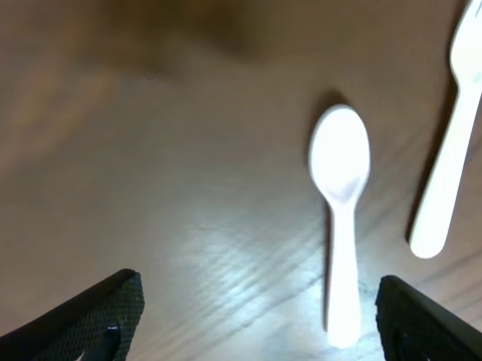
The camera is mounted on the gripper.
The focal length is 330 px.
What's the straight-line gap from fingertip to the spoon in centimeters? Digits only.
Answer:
11.0
